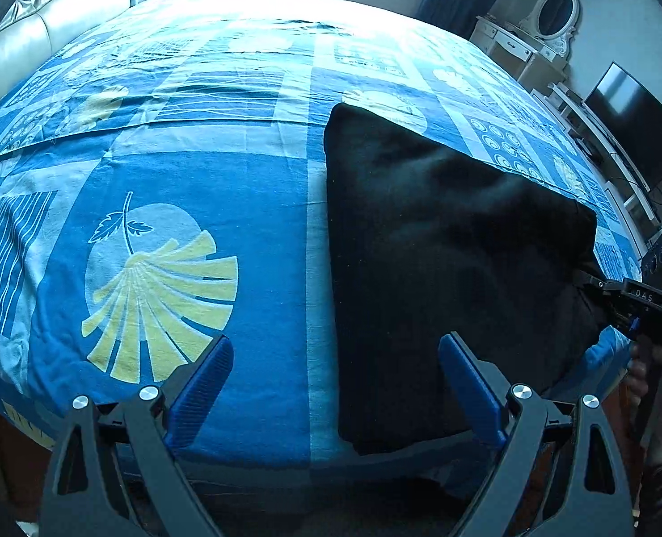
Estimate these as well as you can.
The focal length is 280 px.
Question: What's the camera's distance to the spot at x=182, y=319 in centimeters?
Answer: 15.3cm

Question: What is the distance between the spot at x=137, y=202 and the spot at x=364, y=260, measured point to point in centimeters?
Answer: 19.0cm

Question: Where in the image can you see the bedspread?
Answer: x=166, y=222

